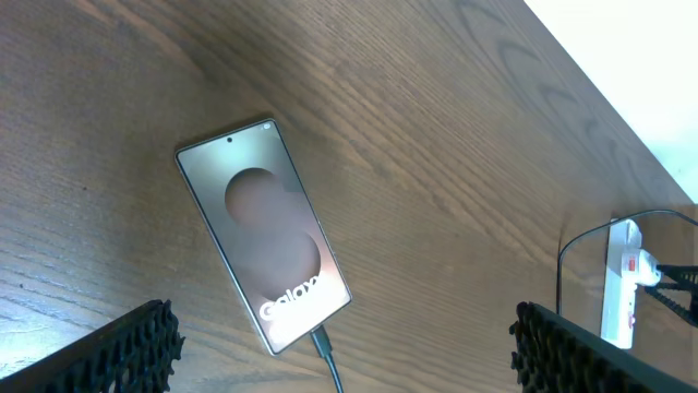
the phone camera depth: 25.4 centimetres
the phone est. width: 7.5 centimetres
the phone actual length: 16.3 centimetres
